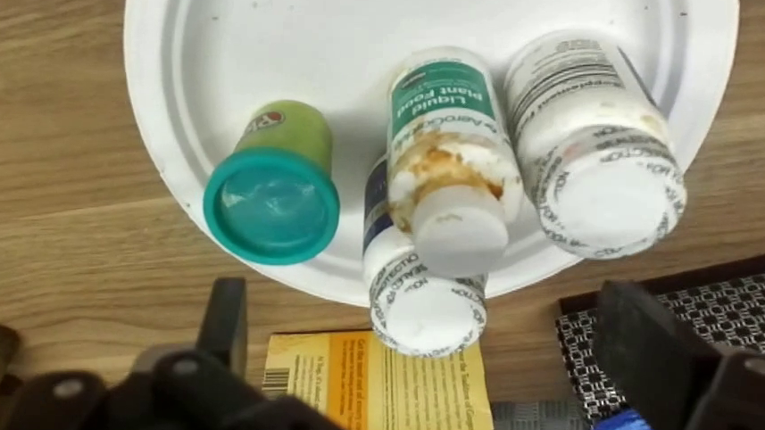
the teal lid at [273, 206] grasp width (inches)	2
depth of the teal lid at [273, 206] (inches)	10
